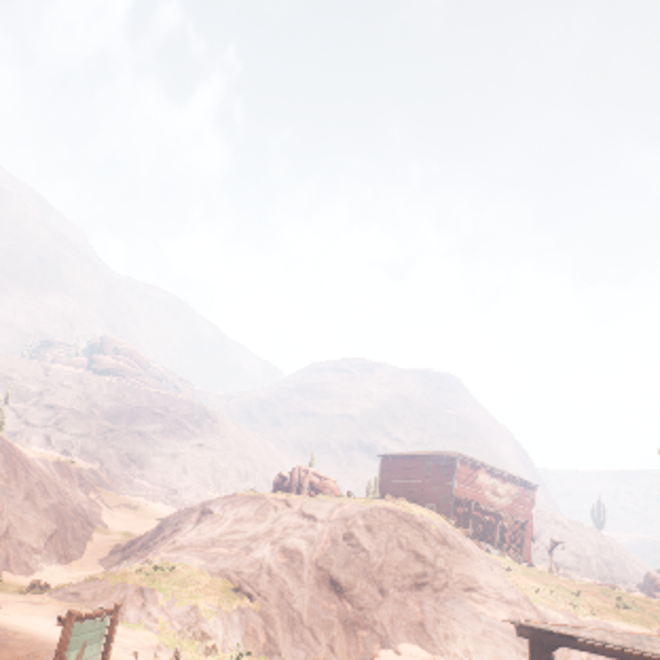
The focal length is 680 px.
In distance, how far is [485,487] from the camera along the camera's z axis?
5511cm

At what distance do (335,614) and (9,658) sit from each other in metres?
16.9

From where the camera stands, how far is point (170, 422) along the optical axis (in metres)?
73.1

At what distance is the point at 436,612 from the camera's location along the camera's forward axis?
1281 inches

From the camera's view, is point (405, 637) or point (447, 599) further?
point (447, 599)

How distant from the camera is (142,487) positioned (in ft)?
210

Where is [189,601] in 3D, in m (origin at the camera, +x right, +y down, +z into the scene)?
(-6.21, 11.69, 28.73)

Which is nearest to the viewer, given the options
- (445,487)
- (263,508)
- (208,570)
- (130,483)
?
(208,570)

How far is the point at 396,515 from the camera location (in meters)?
37.7

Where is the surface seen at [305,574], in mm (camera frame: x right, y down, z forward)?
(-1420, 11873, 33199)

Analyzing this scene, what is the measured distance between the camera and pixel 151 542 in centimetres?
3919

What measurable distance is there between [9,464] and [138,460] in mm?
25181

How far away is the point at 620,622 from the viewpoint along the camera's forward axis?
38062mm

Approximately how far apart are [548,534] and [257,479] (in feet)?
101

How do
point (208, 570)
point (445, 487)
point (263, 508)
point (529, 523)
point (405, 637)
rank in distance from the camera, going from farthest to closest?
point (529, 523), point (445, 487), point (263, 508), point (208, 570), point (405, 637)

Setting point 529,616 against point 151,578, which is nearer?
point 151,578

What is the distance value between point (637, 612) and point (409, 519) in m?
14.8

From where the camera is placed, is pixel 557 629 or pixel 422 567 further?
pixel 422 567

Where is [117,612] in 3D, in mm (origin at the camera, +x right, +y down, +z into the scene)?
(-4413, 5780, 13482)

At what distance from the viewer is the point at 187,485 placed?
2624 inches

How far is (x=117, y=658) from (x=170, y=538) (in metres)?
17.6

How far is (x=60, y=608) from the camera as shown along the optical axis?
27.6 meters

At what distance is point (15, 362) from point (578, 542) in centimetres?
6359
